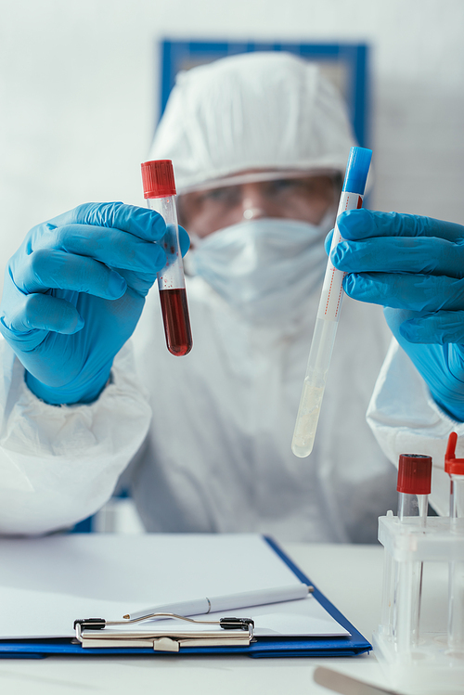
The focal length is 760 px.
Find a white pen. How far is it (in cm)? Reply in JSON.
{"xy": [226, 601], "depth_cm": 41.8}
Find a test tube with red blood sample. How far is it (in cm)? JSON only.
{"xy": [174, 256], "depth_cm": 44.5}
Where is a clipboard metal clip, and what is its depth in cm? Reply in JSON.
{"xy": [163, 636], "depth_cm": 37.7}
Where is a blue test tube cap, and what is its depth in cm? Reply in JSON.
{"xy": [357, 170], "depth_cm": 41.9}
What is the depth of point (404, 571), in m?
0.360
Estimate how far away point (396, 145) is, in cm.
92.0
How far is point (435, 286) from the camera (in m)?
0.441
